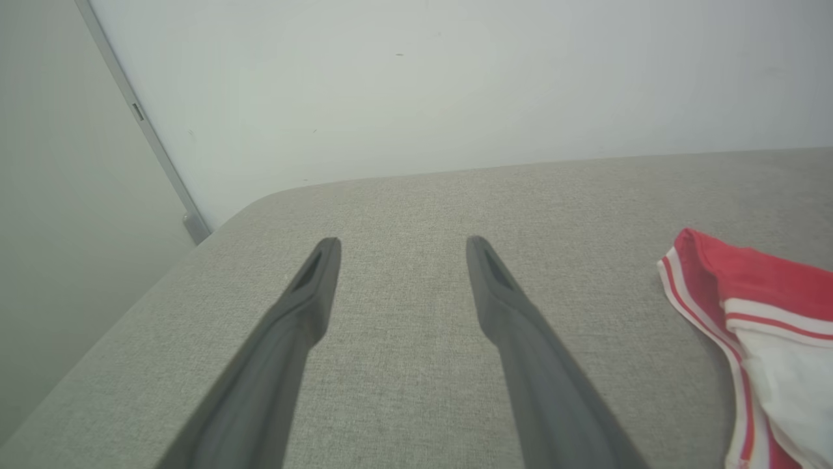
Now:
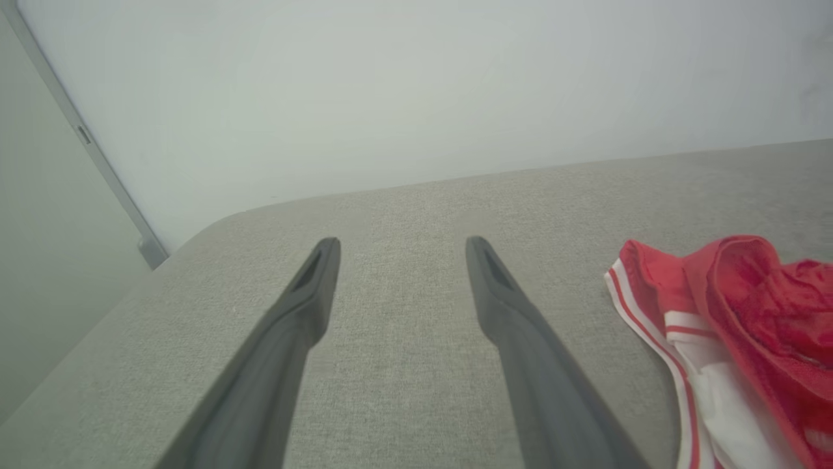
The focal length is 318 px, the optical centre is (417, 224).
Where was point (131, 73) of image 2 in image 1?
[185, 53]
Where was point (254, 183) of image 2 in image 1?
[294, 164]
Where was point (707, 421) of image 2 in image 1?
[763, 404]
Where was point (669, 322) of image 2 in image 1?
[729, 309]
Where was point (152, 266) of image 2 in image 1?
[195, 241]
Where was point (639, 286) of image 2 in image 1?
[694, 273]
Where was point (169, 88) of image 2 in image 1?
[219, 69]
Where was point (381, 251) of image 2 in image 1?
[426, 231]
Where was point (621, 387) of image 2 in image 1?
[672, 370]
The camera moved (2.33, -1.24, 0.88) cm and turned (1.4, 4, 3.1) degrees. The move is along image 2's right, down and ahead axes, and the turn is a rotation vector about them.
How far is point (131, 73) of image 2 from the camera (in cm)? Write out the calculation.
Same point in image 1: (185, 53)
Lens distortion: too large to triangulate
Depth ≈ 59.4 cm
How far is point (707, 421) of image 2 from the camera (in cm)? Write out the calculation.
Same point in image 1: (763, 404)
Lens distortion: too large to triangulate
Depth ≈ 14.0 cm
